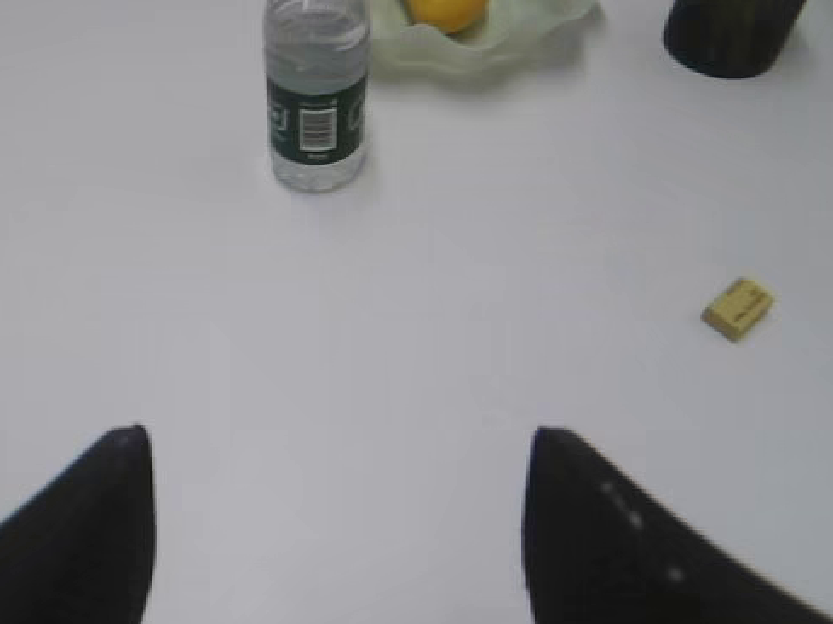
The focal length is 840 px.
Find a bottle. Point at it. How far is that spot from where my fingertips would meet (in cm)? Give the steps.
Where the fingertips would meet: pixel (334, 481), depth ~ 12.0 cm
Bottle: pixel (315, 16), depth ~ 43.4 cm
Ahead = object depth - fingertip depth = 43.4 - 12.0 = 31.4 cm
Right of the fingertips ~ -0.4 cm
Down from the fingertips ~ -15.8 cm
Distance = sqrt(ahead**2 + right**2 + down**2) = sqrt(31.4**2 + (-0.4)**2 + (-15.8)**2) = 35.2 cm
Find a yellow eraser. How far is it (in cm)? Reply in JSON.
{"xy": [745, 302], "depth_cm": 44.1}
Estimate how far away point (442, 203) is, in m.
0.504
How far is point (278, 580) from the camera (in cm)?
36.3
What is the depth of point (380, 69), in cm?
58.8
